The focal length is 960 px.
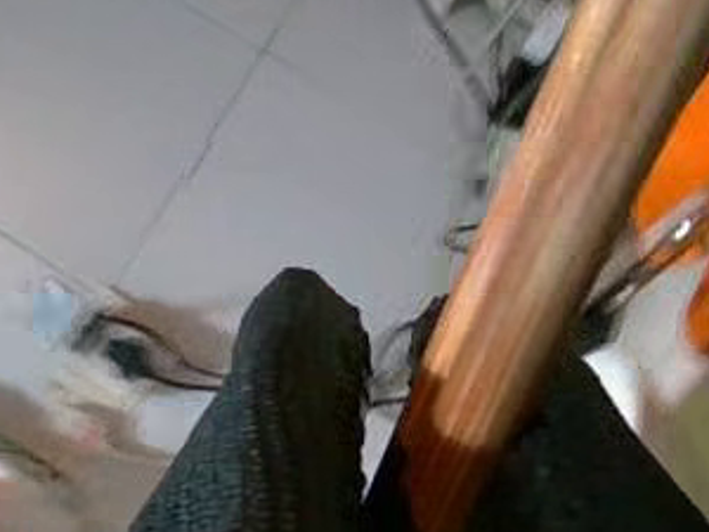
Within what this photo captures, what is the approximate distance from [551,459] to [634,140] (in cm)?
2.4

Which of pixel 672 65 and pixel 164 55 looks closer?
pixel 672 65

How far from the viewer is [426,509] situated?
76mm

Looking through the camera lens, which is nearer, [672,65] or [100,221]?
[672,65]

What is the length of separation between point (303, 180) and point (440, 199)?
0.133 metres

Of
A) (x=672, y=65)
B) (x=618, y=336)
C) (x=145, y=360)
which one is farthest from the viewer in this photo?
(x=145, y=360)

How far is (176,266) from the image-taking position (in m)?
0.895

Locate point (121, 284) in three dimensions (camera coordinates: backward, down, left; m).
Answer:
(-0.888, 0.018, 0.219)

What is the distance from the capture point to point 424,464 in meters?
0.075

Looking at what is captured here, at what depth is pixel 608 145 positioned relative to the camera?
70mm

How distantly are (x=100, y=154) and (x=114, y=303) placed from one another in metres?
0.144

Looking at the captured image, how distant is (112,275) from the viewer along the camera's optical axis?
0.889m

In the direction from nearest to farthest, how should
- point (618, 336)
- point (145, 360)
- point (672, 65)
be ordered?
1. point (672, 65)
2. point (618, 336)
3. point (145, 360)

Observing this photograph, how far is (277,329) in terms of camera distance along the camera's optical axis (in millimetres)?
80

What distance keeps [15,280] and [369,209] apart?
0.340m

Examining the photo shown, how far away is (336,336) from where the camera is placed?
0.081 meters

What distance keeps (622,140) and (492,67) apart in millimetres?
827

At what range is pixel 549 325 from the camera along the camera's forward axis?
0.234 feet

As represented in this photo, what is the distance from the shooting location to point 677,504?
0.218 ft

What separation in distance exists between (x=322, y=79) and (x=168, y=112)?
0.152 metres

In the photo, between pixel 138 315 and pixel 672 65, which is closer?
pixel 672 65

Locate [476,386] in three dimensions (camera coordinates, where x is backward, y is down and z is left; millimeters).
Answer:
(-72, 9, -9)

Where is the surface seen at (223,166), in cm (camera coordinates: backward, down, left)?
(-90.9, -9.5, 12.6)
